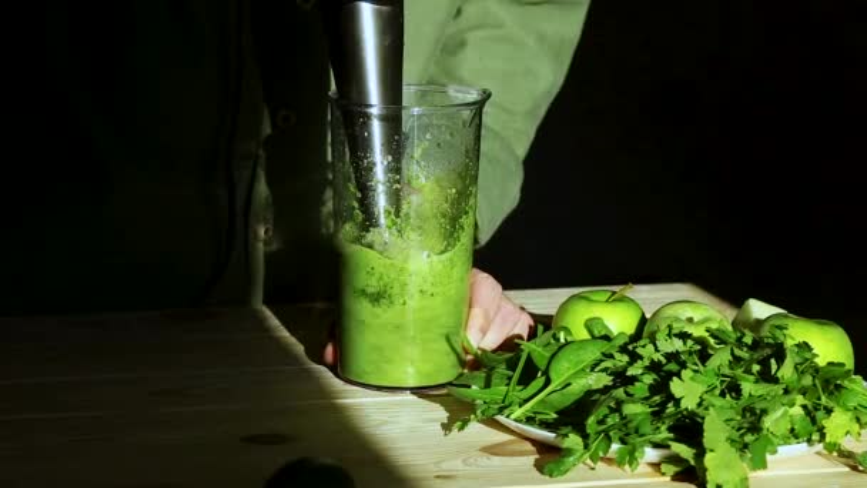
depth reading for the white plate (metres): 1.48
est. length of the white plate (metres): 0.23
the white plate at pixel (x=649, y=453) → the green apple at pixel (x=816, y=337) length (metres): 0.20
